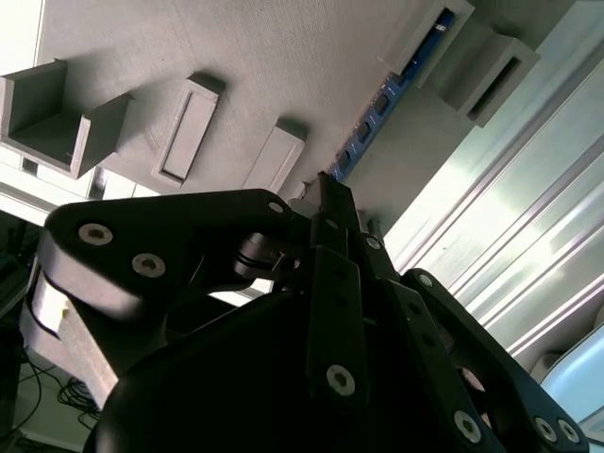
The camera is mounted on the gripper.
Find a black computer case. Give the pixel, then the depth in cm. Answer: not in the image
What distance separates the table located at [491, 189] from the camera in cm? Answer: 21.5 cm
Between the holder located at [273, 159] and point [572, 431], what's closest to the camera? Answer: point [572, 431]
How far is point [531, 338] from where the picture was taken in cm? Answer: 27.6 cm
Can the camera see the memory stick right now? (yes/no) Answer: yes
